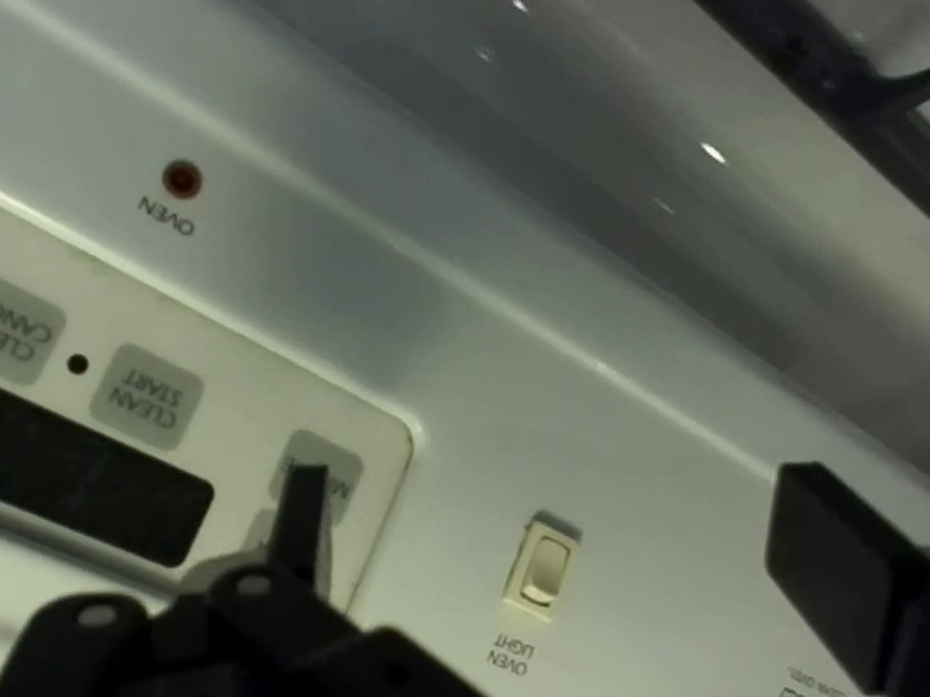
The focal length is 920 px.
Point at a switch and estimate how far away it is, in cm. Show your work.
Pixel: (546, 551)
Edges: (525, 610), (555, 529)
Span in the image = sqrt((555 - 525)^2 + (610 - 529)^2) = 86 px
Real span ≈ 2.0 cm
Distance from the camera = focal length * real span / span in the image = 920 * 2.0 / 86 = 21.4 cm
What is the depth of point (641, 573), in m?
0.234
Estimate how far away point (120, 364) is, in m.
0.178
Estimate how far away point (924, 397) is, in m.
0.403
